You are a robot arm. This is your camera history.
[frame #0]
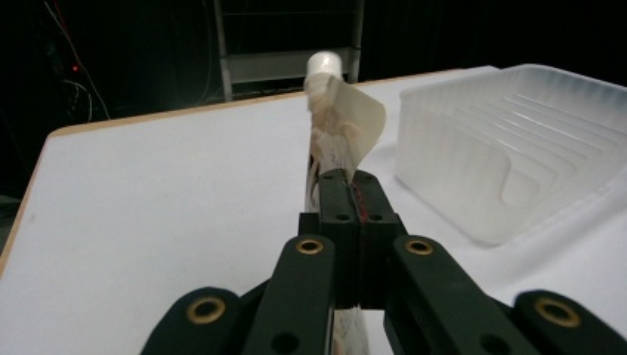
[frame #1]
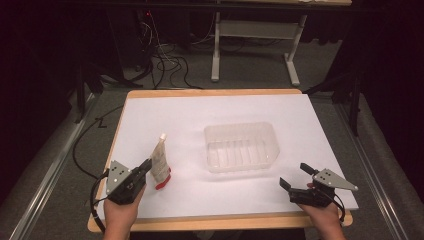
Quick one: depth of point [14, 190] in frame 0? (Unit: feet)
roughly 4 feet
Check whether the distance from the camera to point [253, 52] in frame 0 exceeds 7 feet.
nope
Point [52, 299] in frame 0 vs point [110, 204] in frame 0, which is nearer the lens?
point [52, 299] in frame 0
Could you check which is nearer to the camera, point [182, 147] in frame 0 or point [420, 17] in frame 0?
point [182, 147] in frame 0
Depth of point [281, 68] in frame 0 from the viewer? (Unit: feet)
roughly 6 feet
